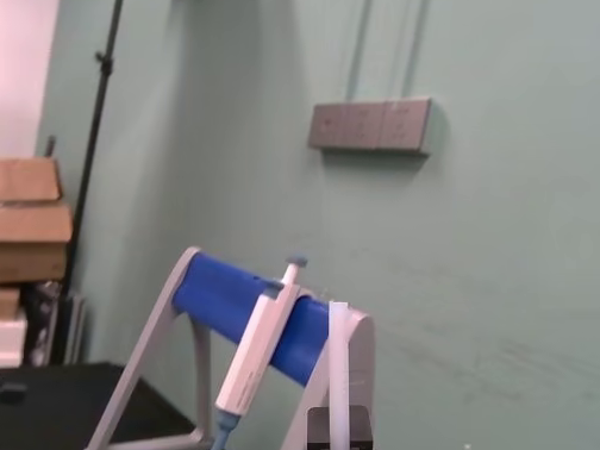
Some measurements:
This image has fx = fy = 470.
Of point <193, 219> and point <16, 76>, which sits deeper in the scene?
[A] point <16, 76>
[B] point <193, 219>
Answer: A
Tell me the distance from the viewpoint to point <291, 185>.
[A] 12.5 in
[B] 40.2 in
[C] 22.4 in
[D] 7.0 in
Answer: B
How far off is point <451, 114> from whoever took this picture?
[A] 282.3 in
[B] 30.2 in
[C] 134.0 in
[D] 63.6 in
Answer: B
